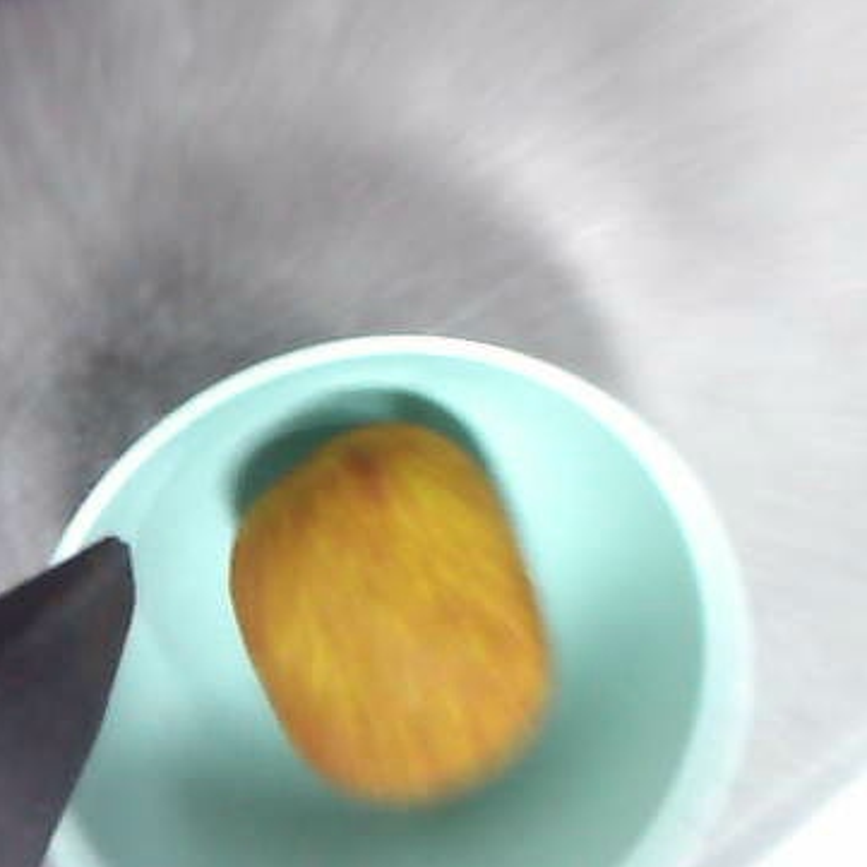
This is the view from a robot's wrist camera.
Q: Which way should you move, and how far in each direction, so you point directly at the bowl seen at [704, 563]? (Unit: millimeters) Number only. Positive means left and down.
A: [-31, 52]
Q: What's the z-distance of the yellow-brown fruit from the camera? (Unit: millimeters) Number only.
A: 205
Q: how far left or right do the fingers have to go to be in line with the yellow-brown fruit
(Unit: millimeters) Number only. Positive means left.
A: 29
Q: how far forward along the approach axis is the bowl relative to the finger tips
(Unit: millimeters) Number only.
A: 77
